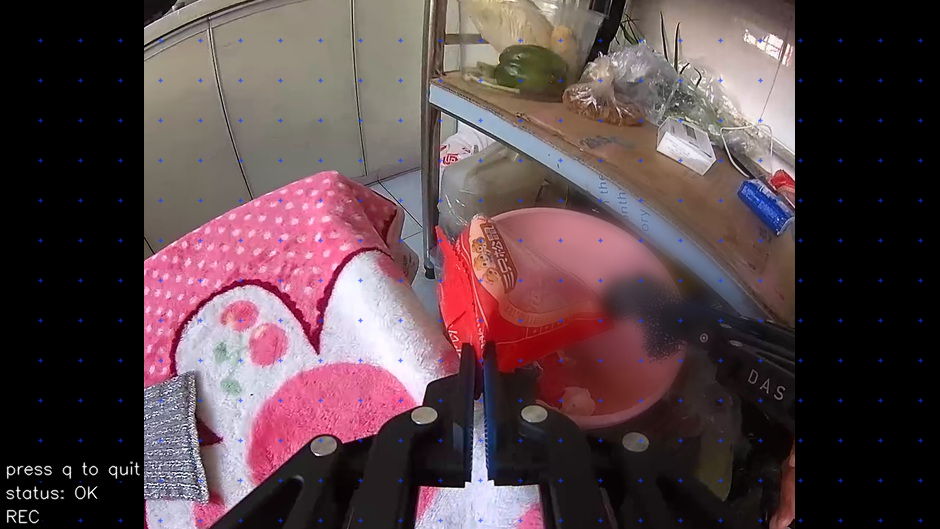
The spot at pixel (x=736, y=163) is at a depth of 343 mm.
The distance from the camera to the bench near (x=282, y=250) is 229 mm.
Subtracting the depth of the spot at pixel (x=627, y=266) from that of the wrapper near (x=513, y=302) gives -193 mm.
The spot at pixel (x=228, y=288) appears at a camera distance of 201 mm.
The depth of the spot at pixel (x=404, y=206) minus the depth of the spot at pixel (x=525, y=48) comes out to 666 mm.
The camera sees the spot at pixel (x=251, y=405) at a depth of 149 mm.
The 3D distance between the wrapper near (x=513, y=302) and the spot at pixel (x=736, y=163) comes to 464 mm.
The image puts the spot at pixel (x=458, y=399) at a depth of 89 mm.
